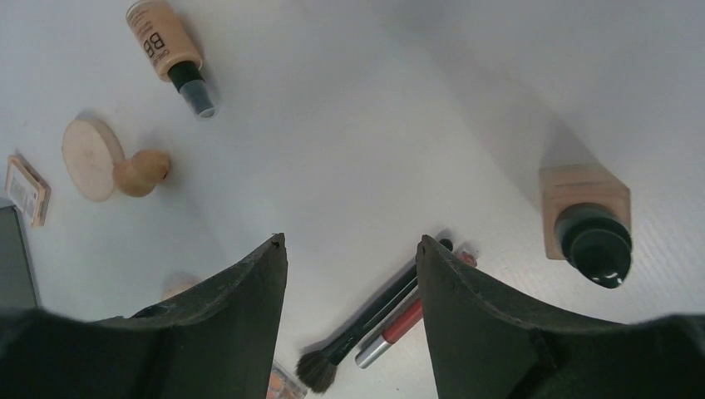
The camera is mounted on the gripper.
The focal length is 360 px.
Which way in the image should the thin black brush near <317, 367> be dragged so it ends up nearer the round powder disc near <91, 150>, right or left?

Left.

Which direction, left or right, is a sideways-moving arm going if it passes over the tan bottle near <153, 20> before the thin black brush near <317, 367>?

Right.

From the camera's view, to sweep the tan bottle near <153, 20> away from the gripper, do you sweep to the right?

No.

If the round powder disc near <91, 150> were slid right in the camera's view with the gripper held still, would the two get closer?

Yes.

